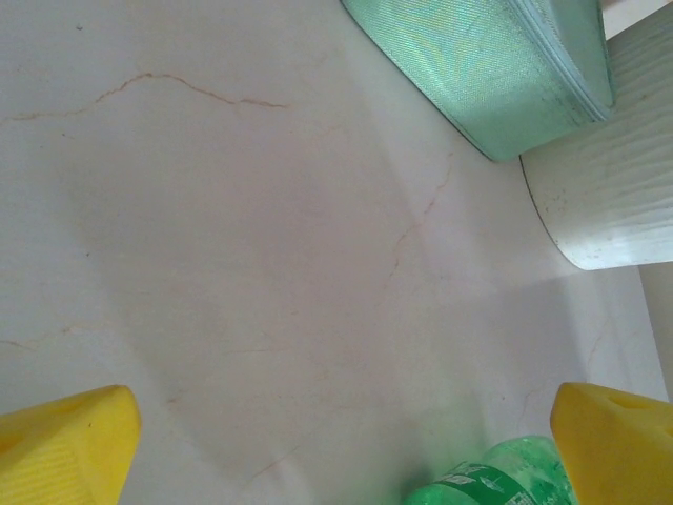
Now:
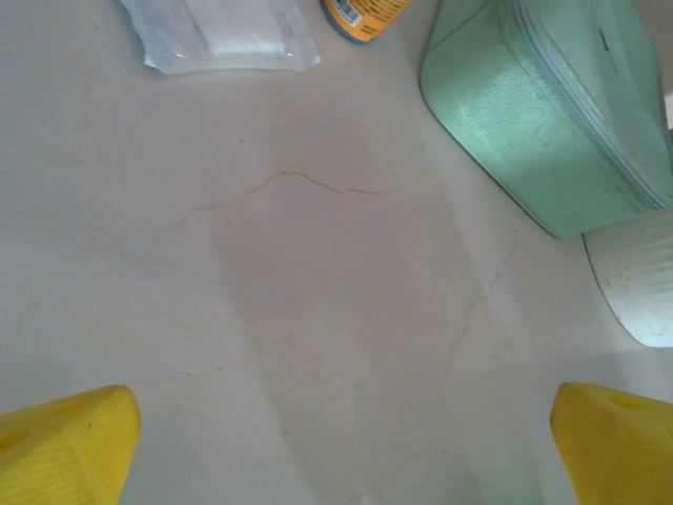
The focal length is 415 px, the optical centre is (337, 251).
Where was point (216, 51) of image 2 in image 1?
out of view
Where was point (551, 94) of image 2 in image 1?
out of view
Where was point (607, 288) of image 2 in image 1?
[545, 213]
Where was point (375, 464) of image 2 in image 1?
[294, 423]
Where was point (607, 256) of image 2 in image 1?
[545, 179]
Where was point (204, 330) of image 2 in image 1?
[36, 282]
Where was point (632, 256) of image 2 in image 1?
[569, 177]
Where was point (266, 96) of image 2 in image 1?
out of view
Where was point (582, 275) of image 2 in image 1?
[520, 200]
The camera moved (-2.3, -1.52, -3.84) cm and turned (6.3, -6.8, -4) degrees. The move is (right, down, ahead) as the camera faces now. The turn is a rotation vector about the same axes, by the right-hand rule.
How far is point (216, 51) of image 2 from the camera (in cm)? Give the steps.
Match in image 1: out of view, so can't triangulate
Depth ≈ 21.0 cm
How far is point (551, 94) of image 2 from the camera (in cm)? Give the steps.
Match in image 1: out of view, so can't triangulate
Depth ≈ 27.0 cm
